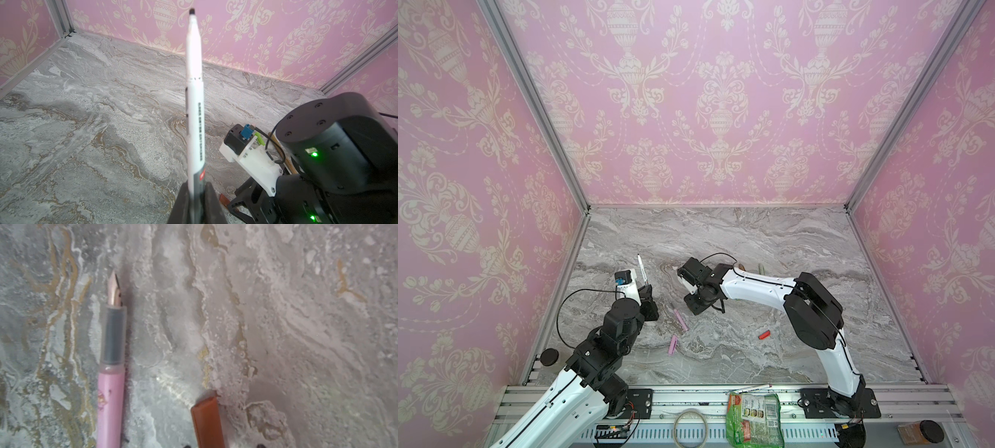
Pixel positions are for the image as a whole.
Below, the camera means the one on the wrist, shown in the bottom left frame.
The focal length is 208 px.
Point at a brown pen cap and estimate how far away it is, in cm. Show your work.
Pixel: (209, 443)
Endpoints: (197, 444), (225, 438)
Apparent span = sqrt((225 - 197)^2 + (444 - 438)^2) = 29 px
Actual span: about 1.4 cm
Depth = focal length * actual span / apparent span = 208 * 1.4 / 29 = 10.0 cm
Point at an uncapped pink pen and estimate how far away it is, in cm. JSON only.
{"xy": [109, 430], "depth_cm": 10.6}
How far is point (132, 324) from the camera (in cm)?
10.6
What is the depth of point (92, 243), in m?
0.10
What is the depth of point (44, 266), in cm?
10.8
